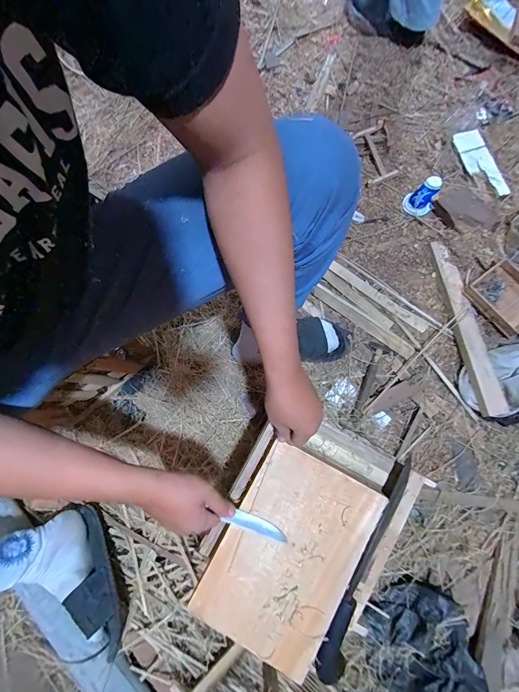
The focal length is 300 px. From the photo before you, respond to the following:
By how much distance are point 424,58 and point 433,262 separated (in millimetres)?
630

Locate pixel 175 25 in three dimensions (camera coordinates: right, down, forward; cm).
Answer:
(-5.5, -20.9, 19.7)

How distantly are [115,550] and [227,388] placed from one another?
0.442 metres

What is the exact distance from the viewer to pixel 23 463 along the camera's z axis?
33.5 centimetres

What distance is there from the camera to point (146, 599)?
0.647 m

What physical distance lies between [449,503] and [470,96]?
1.154 m

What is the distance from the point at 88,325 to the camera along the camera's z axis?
0.387 meters

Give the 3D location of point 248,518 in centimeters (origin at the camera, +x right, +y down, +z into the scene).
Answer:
(-1.6, 26.3, 46.4)

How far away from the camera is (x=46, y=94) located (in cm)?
16.7

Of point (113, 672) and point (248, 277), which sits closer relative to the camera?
point (248, 277)

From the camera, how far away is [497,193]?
32.69 inches

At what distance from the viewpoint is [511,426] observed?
0.706 metres

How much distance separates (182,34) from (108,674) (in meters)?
0.987

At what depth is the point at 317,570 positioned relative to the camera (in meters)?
0.449

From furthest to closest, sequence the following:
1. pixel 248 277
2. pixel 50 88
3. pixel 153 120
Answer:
pixel 153 120 → pixel 248 277 → pixel 50 88

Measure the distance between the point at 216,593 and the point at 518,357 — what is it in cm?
80.3

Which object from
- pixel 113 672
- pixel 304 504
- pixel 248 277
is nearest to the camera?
pixel 248 277

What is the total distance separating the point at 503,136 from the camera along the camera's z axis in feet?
2.892

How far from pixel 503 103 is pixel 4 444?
1446mm

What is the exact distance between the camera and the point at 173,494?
1.363ft

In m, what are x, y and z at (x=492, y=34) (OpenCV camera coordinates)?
(0.741, -0.991, 0.963)

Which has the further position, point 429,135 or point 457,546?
point 429,135

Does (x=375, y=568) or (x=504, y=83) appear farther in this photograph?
(x=504, y=83)
